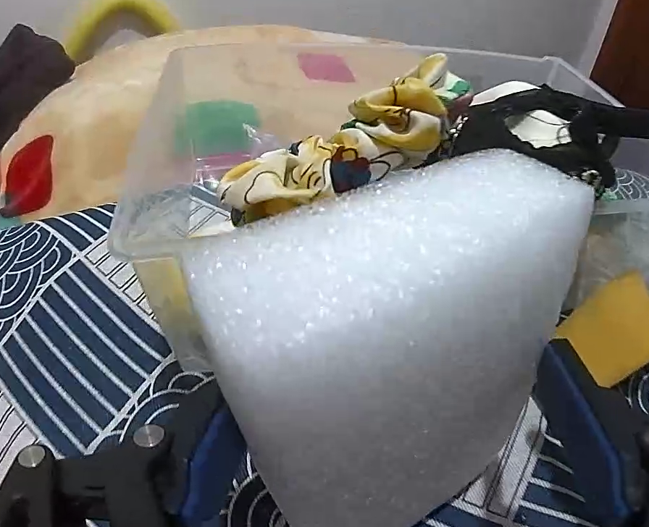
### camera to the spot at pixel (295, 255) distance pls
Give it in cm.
Roughly 8.0 cm.

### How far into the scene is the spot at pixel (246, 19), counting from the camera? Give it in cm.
I'd say 129.9 cm.

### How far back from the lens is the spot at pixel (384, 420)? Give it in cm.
That's 8.9 cm.

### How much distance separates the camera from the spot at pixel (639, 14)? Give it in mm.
Roughly 1430 mm.

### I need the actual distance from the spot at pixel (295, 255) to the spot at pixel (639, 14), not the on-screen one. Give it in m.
Approximately 2.275 m.

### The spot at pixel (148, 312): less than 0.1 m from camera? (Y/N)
N

